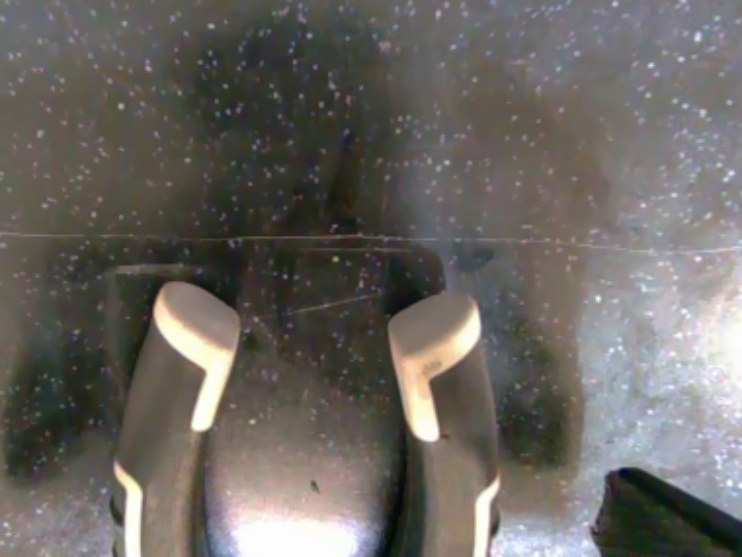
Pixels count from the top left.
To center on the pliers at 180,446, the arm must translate left.
